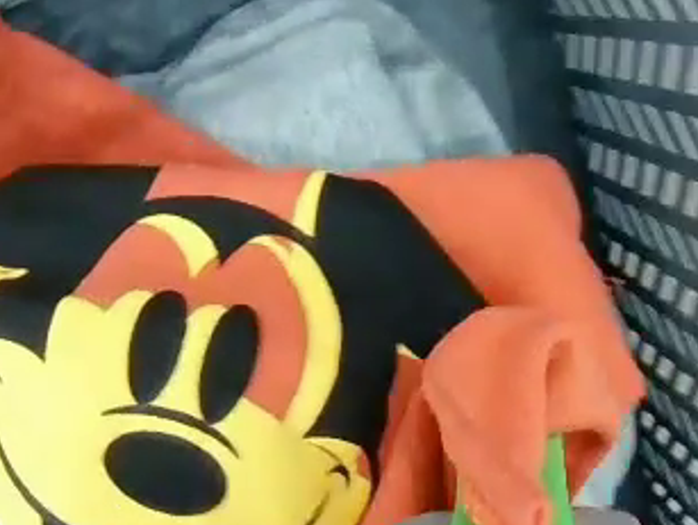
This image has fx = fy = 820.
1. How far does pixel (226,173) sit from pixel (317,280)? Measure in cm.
3.0 cm
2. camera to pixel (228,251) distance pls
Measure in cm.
14.8 cm
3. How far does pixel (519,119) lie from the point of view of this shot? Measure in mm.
264 mm
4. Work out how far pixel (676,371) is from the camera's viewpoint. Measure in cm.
24.6 cm
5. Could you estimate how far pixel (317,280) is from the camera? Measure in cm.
15.0 cm
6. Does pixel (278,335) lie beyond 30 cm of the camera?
nope
